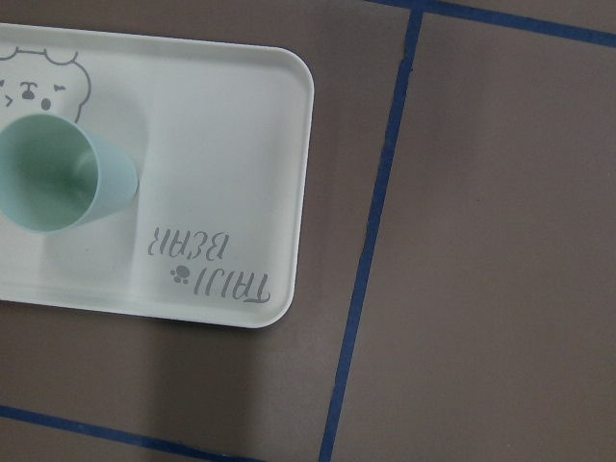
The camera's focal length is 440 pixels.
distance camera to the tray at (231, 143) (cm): 36
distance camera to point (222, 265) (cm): 37
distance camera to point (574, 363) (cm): 37
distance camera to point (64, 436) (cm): 38
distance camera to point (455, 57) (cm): 35
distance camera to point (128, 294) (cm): 37
